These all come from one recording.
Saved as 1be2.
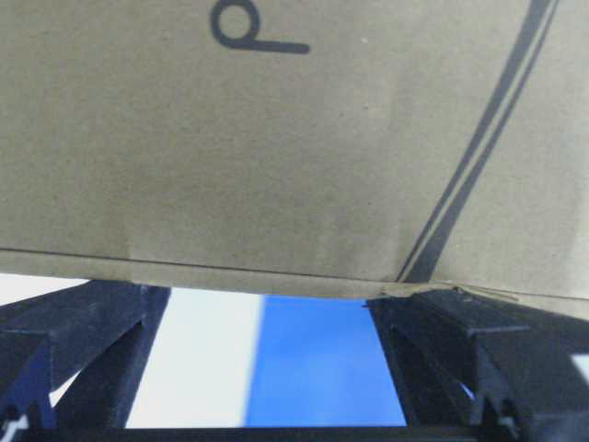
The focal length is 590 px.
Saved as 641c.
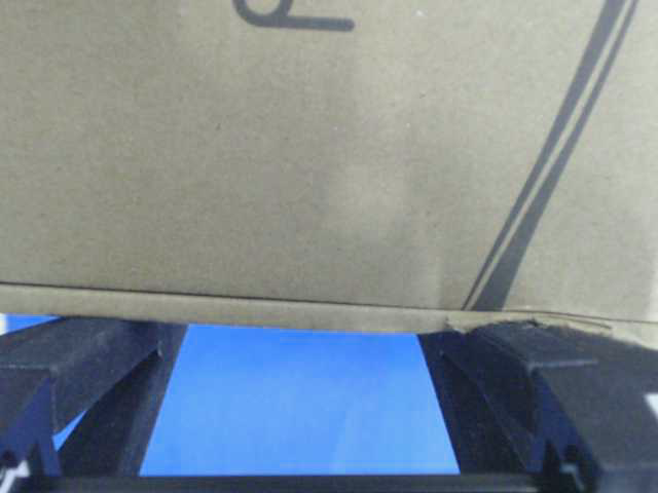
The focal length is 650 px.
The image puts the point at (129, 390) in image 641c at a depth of 13.4 cm.
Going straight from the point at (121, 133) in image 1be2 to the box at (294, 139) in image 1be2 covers 3.5 cm.
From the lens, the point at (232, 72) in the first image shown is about 11.3 cm away.
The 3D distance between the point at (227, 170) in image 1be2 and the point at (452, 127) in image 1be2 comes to 4.7 cm.
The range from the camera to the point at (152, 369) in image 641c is 14.0 cm.
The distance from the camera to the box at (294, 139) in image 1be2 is 11.9 cm.
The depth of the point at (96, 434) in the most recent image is 12.4 cm.
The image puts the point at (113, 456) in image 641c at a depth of 12.0 cm.
